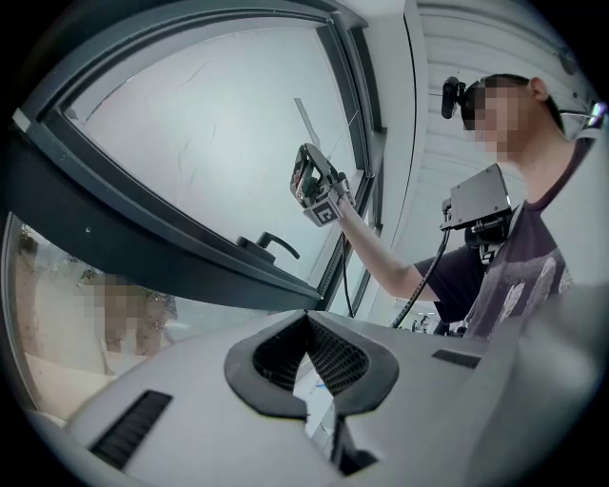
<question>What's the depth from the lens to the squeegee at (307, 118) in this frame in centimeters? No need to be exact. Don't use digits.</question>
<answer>thirty-seven centimetres</answer>
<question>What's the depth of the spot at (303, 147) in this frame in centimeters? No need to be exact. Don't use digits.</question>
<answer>twenty-nine centimetres</answer>
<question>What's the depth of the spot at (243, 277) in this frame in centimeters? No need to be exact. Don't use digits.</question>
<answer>twenty-four centimetres</answer>
